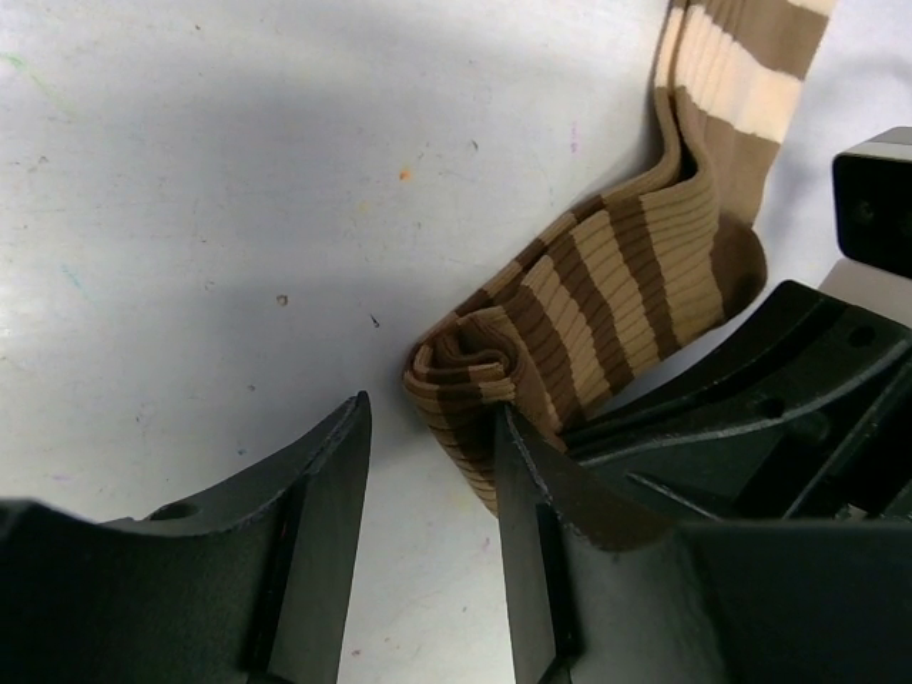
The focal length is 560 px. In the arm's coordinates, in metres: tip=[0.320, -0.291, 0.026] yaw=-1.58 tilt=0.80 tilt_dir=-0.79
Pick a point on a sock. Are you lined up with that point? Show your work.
Sock: at (653, 262)
Spot straight below the gripper: (422, 405)
Gap right in the image: about 0.092 m
Gap up in the image: about 0.030 m
Image right, in the arm's axes = (cos(yaw), sin(yaw)) = (cos(-1.58), sin(-1.58)) = (-0.009, -1.000)
Image up, in the arm's axes = (-sin(yaw), cos(yaw)) = (1.000, -0.009)
Move = gap right * image right + gap up * image up = 0.092 * (-0.009, -1.000) + 0.030 * (1.000, -0.009) = (0.029, -0.092) m
New position = tip + move = (0.320, -0.291) + (0.029, -0.092) = (0.349, -0.383) m
Distance to move = sqrt(0.029^2 + (-0.092)^2) = 0.096 m
Lined up (within 0.02 m)? 0.096 >= 0.02, so no
